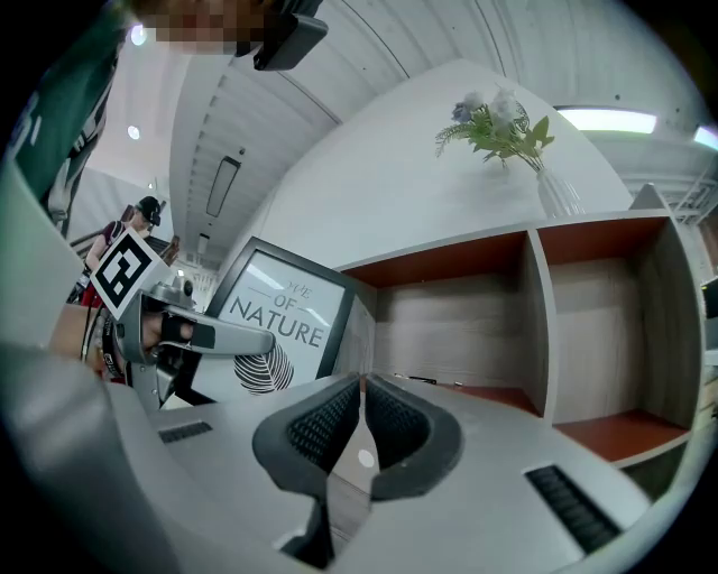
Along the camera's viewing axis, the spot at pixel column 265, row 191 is 225.3 cm out.
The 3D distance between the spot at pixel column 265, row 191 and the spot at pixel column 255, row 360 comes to 295.9 cm.
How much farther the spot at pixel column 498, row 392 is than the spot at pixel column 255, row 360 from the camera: 4.9 cm.
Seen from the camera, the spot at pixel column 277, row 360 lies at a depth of 15.8 cm.
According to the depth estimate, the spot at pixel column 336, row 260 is 60.8 cm from the camera.
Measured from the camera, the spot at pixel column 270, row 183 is 211.6 cm away.
